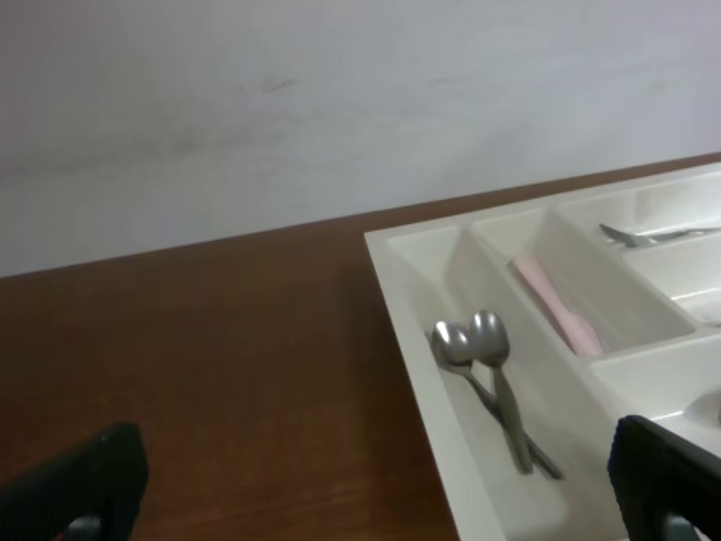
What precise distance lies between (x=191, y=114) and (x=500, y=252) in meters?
0.372

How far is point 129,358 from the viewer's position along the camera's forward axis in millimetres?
435

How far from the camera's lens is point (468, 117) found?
583mm

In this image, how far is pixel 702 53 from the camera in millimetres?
566

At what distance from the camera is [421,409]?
0.261m

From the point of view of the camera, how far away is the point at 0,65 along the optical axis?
0.524 m

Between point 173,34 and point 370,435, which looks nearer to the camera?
point 370,435

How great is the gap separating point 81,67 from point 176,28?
0.111 metres

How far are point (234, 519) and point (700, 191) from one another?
482 mm

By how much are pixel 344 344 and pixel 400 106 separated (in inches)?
12.17

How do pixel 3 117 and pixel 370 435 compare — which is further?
pixel 3 117

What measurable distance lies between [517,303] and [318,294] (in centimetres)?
20.1

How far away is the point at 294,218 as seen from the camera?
625mm

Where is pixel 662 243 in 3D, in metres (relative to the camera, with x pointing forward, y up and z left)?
(0.362, 0.021, -0.230)

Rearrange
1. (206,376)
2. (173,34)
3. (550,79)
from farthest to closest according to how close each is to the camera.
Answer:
(550,79) > (173,34) > (206,376)

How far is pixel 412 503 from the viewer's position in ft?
0.874

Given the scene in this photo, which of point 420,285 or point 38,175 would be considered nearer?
point 420,285

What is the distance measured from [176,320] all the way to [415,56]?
379 mm

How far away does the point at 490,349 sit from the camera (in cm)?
34.3

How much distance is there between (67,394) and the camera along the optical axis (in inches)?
15.95

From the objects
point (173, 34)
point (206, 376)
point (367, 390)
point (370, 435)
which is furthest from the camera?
point (173, 34)

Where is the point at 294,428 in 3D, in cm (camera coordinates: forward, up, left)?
(33.3, -10.6, 4.4)

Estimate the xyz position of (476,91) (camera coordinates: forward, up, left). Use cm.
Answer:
(57.0, 20.9, -13.6)
